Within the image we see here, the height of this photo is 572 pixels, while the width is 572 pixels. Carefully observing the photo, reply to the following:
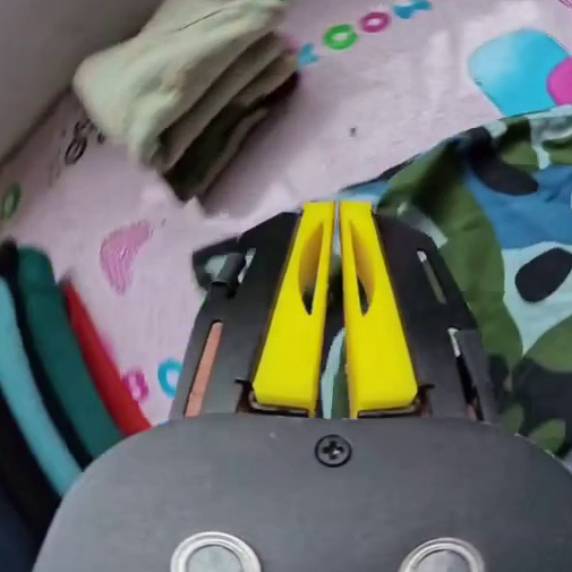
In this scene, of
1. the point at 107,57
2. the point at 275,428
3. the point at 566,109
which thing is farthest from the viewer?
the point at 107,57

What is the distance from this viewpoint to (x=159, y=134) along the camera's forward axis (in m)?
0.296

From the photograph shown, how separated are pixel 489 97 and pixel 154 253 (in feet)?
1.555

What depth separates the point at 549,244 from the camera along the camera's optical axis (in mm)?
232

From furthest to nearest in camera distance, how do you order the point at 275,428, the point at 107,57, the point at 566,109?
the point at 107,57, the point at 566,109, the point at 275,428

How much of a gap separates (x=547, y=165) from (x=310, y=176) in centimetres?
26.1

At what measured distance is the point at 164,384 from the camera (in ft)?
1.322

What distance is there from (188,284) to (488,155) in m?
0.374

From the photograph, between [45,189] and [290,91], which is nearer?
[290,91]

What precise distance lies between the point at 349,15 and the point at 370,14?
0.105 feet

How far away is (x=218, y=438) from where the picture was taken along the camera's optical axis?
58 mm

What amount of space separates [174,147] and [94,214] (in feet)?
0.803

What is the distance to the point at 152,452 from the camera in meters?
0.056

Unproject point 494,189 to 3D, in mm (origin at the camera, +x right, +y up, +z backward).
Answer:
(202, 85, -257)

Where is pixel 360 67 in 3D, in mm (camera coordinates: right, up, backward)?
(92, 273, -331)

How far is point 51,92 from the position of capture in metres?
0.543

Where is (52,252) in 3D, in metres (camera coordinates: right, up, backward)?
(-0.423, 0.037, -0.498)

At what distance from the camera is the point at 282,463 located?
5.4cm

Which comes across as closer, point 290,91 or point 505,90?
point 505,90

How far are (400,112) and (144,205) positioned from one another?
368mm

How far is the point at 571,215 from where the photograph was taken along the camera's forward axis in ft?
0.730

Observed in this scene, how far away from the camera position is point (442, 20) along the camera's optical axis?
0.967 ft

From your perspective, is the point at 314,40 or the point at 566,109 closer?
the point at 566,109
